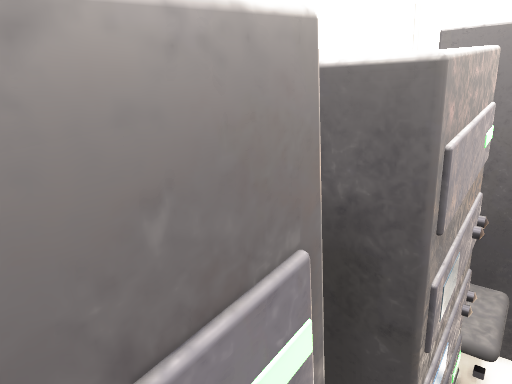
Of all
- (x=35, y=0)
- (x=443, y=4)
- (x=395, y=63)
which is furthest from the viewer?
(x=443, y=4)

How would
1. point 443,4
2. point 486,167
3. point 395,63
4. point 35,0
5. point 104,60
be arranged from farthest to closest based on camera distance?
point 443,4, point 486,167, point 395,63, point 104,60, point 35,0

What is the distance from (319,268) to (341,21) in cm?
405.2

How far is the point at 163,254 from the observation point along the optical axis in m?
0.208

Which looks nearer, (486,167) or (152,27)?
(152,27)

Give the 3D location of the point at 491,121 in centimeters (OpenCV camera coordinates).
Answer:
(69.0, -20.7, 105.6)

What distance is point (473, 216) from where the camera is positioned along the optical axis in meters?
1.057

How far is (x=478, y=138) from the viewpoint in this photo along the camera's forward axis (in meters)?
0.887

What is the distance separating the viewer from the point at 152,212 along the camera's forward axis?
0.646 feet

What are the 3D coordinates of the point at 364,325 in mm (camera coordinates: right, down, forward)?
(245, 301, 812)

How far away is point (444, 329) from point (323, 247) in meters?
0.501

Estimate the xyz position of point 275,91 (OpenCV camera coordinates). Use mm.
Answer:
(15, -75, 269)

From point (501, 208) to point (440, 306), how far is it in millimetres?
1531

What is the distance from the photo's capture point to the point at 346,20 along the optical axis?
3.937 m

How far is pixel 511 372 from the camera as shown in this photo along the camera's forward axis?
2.154 m

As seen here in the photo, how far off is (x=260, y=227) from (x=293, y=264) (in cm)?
5.6

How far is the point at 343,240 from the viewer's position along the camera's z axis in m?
0.776

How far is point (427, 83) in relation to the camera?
582 mm

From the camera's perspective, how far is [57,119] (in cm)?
15.1

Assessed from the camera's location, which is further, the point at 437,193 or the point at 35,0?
the point at 437,193

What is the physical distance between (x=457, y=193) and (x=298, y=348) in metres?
0.590

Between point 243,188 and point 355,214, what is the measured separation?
1.734ft

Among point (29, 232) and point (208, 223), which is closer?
point (29, 232)
